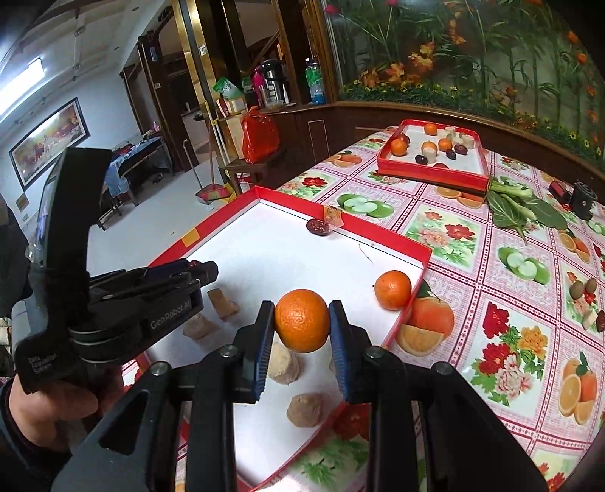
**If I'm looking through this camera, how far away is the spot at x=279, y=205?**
Around 32.7 cm.

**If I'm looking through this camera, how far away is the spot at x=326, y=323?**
Around 10.8 cm.

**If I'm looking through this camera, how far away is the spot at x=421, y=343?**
Around 16.6 cm.

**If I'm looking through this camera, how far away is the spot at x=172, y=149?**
Around 300.6 cm.

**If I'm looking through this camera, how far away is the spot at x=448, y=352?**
Around 15.1 cm.

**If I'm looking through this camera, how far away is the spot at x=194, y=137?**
Around 371.9 cm.

